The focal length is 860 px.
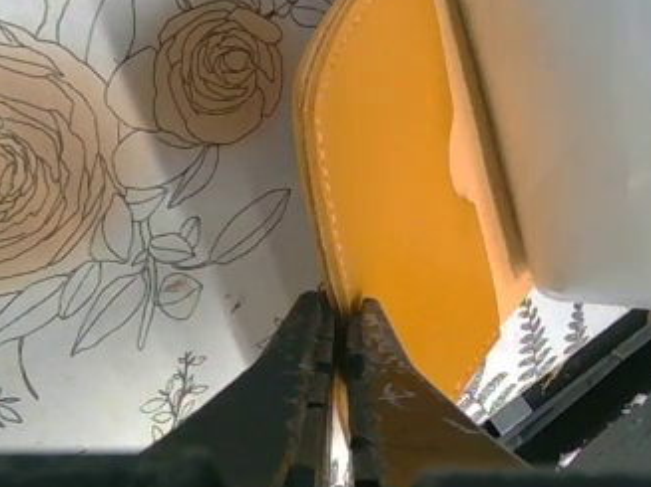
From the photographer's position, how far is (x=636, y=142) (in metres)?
0.167

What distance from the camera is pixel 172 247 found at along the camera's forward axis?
0.156 meters

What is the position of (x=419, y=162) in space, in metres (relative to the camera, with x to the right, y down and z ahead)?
(0.018, -0.016, 0.162)

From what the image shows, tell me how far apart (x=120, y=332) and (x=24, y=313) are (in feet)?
0.059

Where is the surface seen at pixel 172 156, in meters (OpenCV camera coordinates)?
(-0.027, -0.015, 0.151)

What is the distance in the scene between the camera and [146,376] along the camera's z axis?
0.161 metres

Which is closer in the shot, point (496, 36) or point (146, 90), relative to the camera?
point (146, 90)

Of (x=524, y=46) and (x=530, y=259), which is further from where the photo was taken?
(x=530, y=259)

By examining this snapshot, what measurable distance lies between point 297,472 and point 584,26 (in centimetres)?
11.5

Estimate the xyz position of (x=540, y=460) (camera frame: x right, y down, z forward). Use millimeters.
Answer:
(63, 63, 251)

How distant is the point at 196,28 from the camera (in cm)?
14.6

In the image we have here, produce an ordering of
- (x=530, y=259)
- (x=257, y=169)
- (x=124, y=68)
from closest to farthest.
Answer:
1. (x=124, y=68)
2. (x=257, y=169)
3. (x=530, y=259)

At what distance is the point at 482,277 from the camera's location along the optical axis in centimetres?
18.7

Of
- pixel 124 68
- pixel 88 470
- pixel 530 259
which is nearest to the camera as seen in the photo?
pixel 88 470

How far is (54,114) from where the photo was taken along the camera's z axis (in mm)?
137

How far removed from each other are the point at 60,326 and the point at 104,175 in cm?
2.7

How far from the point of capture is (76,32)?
13.5 centimetres

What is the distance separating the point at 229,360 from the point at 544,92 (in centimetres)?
8.2

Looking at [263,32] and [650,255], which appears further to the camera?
[650,255]

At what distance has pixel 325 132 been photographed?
0.137 m

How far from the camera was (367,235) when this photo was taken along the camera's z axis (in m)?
0.149

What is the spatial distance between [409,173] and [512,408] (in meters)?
0.107

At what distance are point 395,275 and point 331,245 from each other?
0.081 feet
